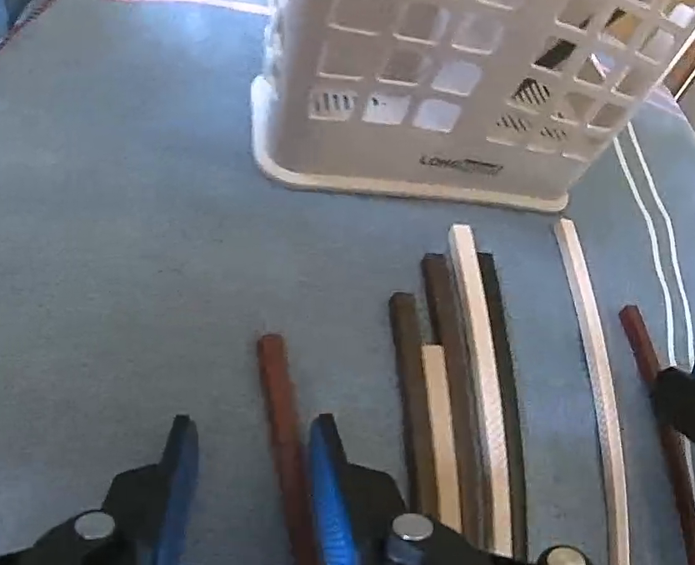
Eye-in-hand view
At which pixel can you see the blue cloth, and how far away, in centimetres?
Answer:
<73, 266>, 13.0 centimetres
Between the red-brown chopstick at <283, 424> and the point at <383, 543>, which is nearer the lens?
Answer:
Going with the point at <383, 543>.
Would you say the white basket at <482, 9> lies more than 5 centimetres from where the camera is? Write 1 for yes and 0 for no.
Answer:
1
